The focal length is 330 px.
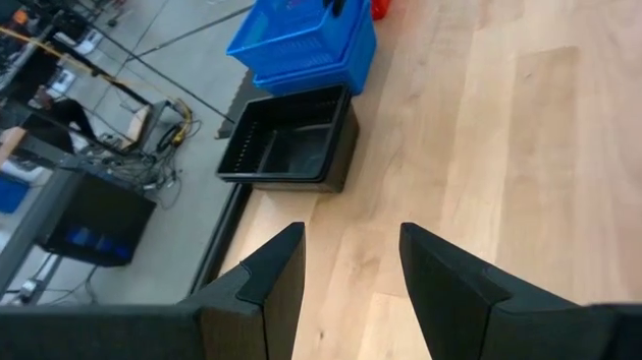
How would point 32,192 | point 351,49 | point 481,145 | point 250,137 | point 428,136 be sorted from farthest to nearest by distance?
1. point 32,192
2. point 250,137
3. point 351,49
4. point 428,136
5. point 481,145

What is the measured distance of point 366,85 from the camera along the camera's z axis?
42.3 centimetres

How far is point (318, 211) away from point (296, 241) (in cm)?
27.9

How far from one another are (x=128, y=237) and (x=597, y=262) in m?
2.510

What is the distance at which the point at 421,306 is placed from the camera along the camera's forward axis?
0.288ft

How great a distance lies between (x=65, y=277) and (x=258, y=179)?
2.977m

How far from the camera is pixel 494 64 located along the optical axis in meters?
0.332

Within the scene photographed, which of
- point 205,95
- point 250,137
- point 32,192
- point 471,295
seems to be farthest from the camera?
point 32,192

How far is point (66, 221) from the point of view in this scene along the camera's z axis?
76.52 inches

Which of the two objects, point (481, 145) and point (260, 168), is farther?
point (260, 168)

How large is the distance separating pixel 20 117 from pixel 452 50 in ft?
9.108

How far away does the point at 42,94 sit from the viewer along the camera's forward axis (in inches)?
90.39

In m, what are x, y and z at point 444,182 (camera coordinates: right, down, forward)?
(0.113, 0.002, 0.302)

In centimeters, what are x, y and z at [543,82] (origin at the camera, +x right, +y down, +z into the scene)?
(20.1, -8.8, 29.4)

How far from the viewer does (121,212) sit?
2.183 metres

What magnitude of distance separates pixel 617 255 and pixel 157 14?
18.432 ft

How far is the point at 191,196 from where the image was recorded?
7.203ft

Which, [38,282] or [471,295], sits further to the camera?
[38,282]

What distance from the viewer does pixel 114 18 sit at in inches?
172.16

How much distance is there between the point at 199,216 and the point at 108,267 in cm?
88.3

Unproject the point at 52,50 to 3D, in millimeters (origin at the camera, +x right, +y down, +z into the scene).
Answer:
(-1738, -840, 2139)

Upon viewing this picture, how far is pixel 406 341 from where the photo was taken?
256 mm
